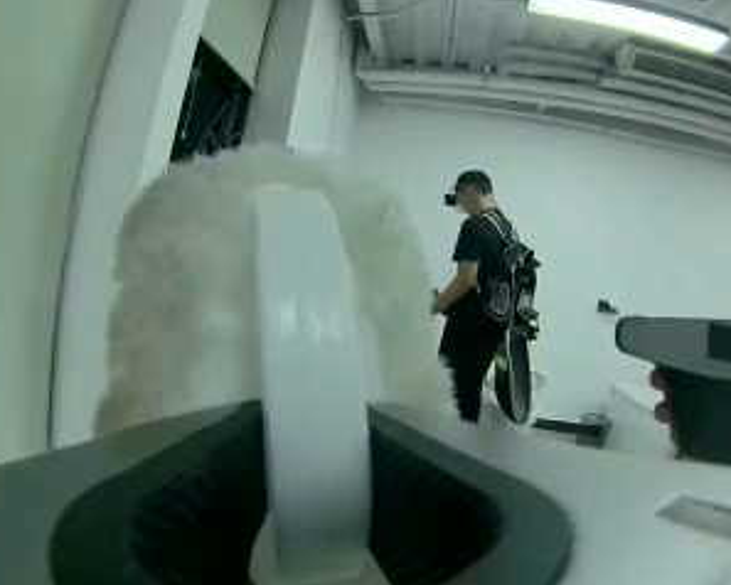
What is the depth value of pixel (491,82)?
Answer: 2.42m.
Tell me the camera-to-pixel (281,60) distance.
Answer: 1.50m.
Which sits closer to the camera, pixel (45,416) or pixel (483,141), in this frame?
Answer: Pixel (45,416).
